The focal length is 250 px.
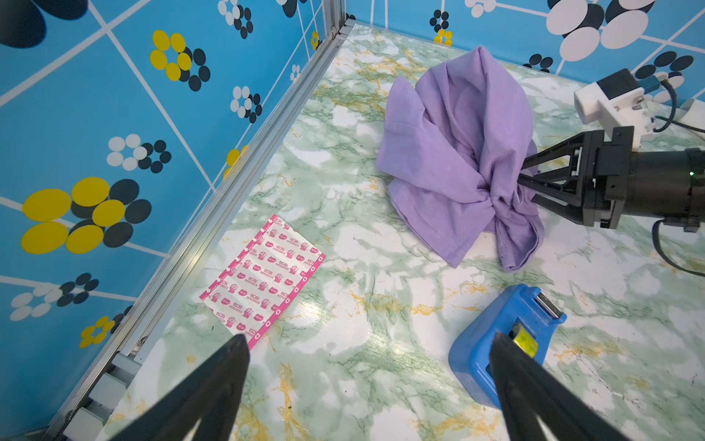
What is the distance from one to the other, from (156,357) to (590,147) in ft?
1.559

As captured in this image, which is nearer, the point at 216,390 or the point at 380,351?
the point at 216,390

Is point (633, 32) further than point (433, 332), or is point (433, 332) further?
point (633, 32)

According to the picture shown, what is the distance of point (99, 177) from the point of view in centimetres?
23.7

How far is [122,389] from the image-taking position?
254 millimetres

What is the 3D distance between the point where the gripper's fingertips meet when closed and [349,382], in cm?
19.7

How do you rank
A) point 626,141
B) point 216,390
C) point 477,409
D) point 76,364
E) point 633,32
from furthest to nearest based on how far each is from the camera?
point 633,32 → point 76,364 → point 477,409 → point 626,141 → point 216,390

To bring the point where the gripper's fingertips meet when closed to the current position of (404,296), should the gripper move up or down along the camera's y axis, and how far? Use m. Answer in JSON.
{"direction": "down", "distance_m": 0.048}

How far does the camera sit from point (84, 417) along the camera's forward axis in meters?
0.245

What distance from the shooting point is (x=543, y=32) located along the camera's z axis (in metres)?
0.451

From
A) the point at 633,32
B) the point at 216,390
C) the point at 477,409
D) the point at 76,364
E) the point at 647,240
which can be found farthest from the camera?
the point at 633,32

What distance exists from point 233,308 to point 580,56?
2.253ft

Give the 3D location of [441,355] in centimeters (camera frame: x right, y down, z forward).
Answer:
(8.1, 15.0, 26.5)

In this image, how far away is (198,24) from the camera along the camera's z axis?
0.282m

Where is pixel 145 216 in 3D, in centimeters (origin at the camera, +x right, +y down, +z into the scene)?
(-26.1, 1.1, 29.2)

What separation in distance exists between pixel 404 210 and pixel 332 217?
0.094 metres

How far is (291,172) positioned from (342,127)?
10.7 centimetres

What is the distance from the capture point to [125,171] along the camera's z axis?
10.08 inches

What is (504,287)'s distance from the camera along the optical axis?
0.299 m

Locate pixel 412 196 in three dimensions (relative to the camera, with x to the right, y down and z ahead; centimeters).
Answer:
(6.1, -1.2, 31.6)

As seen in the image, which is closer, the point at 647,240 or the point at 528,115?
the point at 528,115

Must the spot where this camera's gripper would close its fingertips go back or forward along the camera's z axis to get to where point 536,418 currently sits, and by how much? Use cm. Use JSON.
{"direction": "back", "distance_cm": 1.8}

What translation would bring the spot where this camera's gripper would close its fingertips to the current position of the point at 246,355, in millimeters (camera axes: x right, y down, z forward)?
(-47, 5, 4)

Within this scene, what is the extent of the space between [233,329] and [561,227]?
0.424m

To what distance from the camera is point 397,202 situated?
0.312 meters

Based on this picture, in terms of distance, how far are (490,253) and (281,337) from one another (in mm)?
267

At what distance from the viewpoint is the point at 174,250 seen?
13.35 inches
